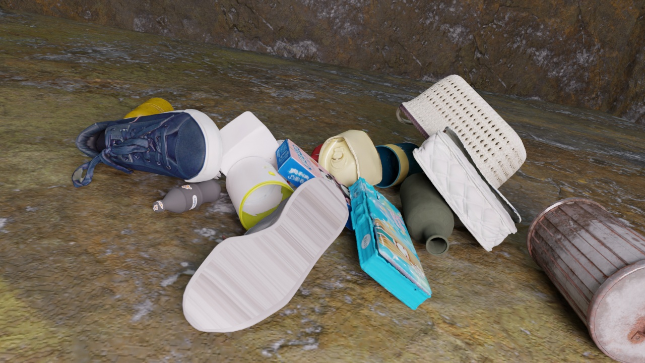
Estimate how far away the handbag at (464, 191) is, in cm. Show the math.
Opposite edges: (426, 139), (504, 240)
Actual size across the view ≈ 19.7 cm
Size in the image = √((504 - 426)² + (240 - 139)²) = 128 px
Focal length ≈ 460 px
Distance = focal length × actual size / size in the image = 460 × 19.7 / 128 = 70.8 cm
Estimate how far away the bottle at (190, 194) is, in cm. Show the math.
Opposite edges: (152, 208), (220, 187)
Actual size across the view ≈ 10.2 cm
Size in the image = √((220 - 152)² + (208 - 187)²) = 71 px
Distance = focal length × actual size / size in the image = 460 × 10.2 / 71 = 66.1 cm
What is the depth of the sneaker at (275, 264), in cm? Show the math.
Opposite edges: (186, 319), (347, 205)
Actual size across the view ≈ 22.2 cm
Size in the image = √((347 - 186)² + (319 - 205)²) = 197 px
Distance = focal length × actual size / size in the image = 460 × 22.2 / 197 = 51.8 cm
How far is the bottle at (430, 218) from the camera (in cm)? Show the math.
Opposite edges: (402, 182), (448, 247)
Actual size across the view ≈ 12.4 cm
Size in the image = √((448 - 402)² + (247 - 182)²) = 80 px
Distance = focal length × actual size / size in the image = 460 × 12.4 / 80 = 71.3 cm
